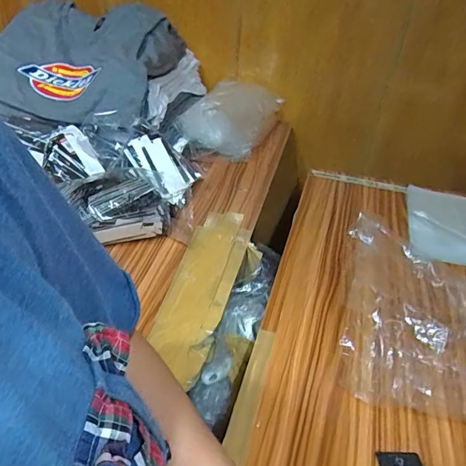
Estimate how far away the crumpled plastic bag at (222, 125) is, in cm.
105.2
